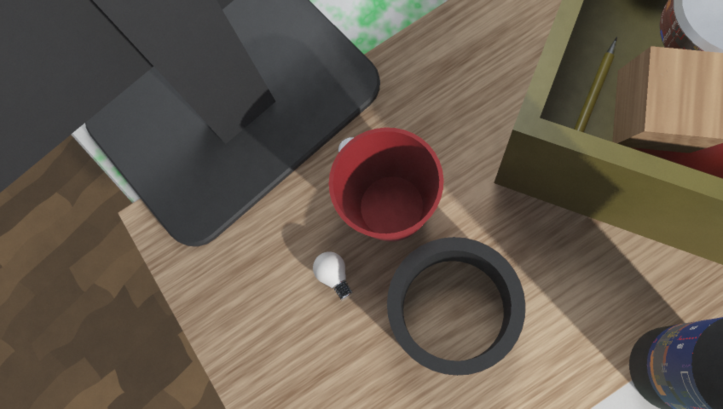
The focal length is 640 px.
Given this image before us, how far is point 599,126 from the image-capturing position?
0.507 metres

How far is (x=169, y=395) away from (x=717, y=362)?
1.030 m

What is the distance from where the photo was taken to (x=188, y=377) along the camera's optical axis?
3.834 ft

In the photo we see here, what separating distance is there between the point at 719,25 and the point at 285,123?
32.2cm

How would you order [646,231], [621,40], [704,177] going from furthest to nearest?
1. [621,40]
2. [646,231]
3. [704,177]

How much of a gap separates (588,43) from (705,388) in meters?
0.297

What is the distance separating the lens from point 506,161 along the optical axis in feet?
1.473

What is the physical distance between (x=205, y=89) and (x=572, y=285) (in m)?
0.307

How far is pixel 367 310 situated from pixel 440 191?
0.120 m

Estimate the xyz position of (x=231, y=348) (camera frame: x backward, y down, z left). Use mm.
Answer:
(-497, 112, 102)

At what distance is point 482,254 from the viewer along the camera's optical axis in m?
0.447

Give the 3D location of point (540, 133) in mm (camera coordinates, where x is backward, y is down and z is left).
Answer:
(-389, -44, -110)

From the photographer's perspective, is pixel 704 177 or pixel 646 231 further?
pixel 646 231

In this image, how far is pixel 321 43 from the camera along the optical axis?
1.780ft

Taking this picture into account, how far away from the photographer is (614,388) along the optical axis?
0.461m

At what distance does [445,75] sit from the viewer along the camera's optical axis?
534 mm

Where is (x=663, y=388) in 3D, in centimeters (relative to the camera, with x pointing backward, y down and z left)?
(-40.2, 11.6, -19.1)

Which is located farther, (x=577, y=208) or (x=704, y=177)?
(x=577, y=208)

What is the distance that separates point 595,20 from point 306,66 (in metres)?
0.244

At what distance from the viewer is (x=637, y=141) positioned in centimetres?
39.9

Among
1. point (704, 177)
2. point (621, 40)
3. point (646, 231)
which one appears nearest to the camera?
point (704, 177)

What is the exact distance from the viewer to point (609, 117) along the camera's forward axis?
0.508 metres

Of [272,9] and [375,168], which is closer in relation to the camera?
[375,168]
